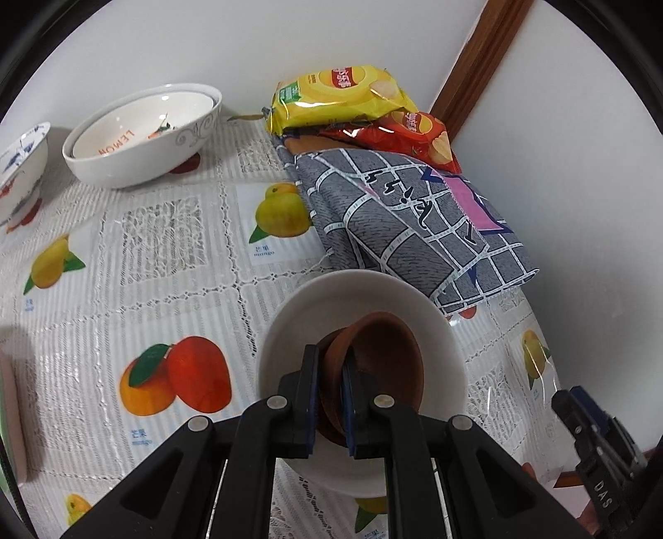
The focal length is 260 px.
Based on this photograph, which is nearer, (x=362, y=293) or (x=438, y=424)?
(x=438, y=424)

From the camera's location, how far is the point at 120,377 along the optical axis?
0.125 metres

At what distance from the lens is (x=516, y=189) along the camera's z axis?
0.358 metres

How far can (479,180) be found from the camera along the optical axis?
42.7 cm

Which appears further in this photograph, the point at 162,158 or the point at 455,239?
the point at 455,239

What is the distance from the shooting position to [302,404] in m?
0.074

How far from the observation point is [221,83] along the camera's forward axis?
0.854 ft

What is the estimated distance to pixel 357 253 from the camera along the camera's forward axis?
0.656 ft

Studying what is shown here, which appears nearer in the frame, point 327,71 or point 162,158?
point 162,158

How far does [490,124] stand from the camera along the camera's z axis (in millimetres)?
353

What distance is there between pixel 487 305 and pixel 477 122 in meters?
0.404

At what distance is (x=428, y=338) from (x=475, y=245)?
16.2 centimetres

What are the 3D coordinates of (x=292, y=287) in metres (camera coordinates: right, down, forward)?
(-0.027, -0.001, 0.197)

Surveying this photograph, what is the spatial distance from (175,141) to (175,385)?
199 millimetres

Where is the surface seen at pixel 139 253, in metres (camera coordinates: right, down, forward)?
(-0.159, -0.030, 0.171)

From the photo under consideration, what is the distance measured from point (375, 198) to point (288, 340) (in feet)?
0.410

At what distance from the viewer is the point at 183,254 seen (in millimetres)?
184

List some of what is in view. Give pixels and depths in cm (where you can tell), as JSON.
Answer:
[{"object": "plain white bowl", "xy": [352, 302], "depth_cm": 15.1}, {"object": "folded grey checked cloth", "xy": [406, 224]}, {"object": "brown bowl", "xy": [381, 360], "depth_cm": 13.3}, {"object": "blue-patterned bowl", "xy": [20, 170]}, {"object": "large white patterned bowl", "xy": [140, 137], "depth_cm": 22.3}]
